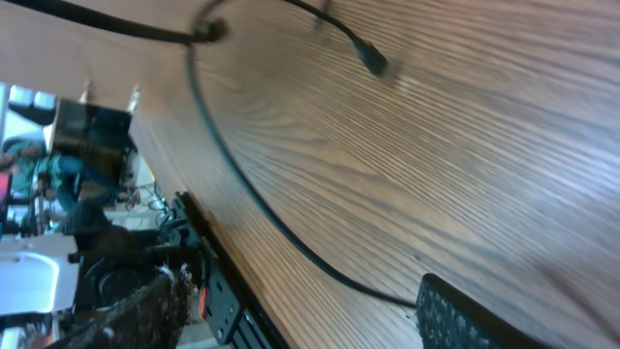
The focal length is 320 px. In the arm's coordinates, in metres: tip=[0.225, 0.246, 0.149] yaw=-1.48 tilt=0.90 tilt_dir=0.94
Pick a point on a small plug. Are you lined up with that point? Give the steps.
Small plug: pixel (373, 59)
Going straight down, the gripper lands at: (472, 247)
Gap right in the image ≈ -0.071 m
Gap up in the image ≈ 0.156 m
Image right, in the arm's axes = (cos(yaw), sin(yaw)) = (cos(-1.48), sin(-1.48)) = (0.091, -0.996)
Image up, in the arm's axes = (-sin(yaw), cos(yaw)) = (0.996, 0.091)
Move = gap right × image right + gap up × image up = -0.071 × (0.091, -0.996) + 0.156 × (0.996, 0.091) = (0.149, 0.085) m
New position = tip + move = (0.225, 0.246) + (0.149, 0.085) = (0.374, 0.331) m
Distance to move = √(0.149² + 0.085²) = 0.172 m
Lined up (within 0.02 m)? 0.172 ≥ 0.02, so no
